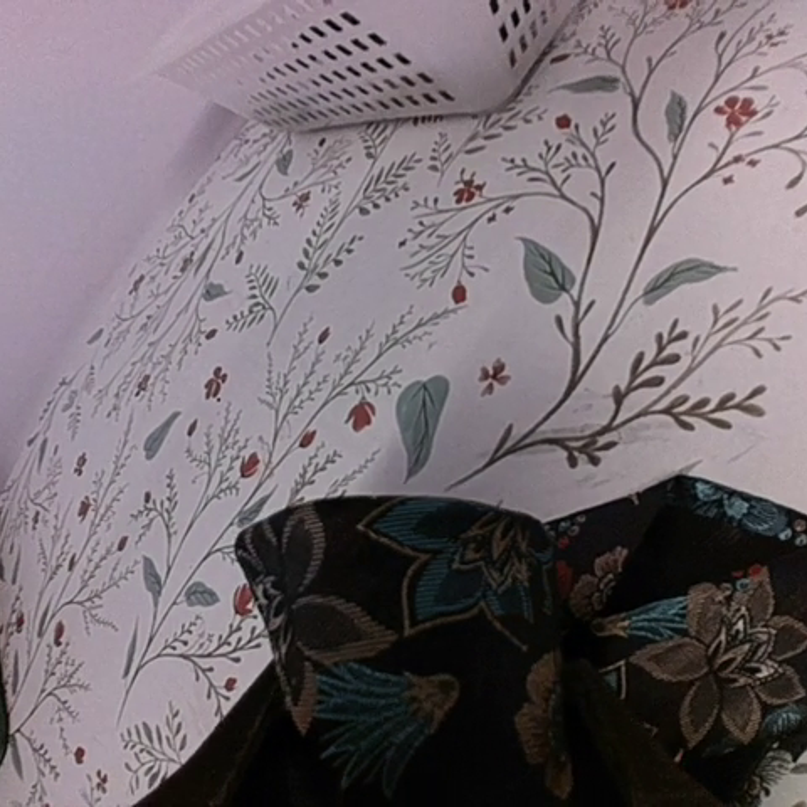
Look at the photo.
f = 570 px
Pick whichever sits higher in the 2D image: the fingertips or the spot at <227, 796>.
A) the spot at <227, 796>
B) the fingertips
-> B
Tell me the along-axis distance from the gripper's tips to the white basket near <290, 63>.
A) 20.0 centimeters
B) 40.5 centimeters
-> A
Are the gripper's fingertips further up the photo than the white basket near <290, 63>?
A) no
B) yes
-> A
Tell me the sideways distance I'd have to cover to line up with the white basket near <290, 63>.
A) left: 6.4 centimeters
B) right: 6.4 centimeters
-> A
